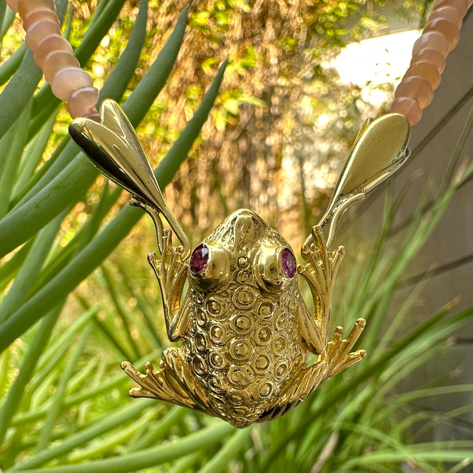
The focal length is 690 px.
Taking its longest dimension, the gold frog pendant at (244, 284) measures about 0.061 meters.
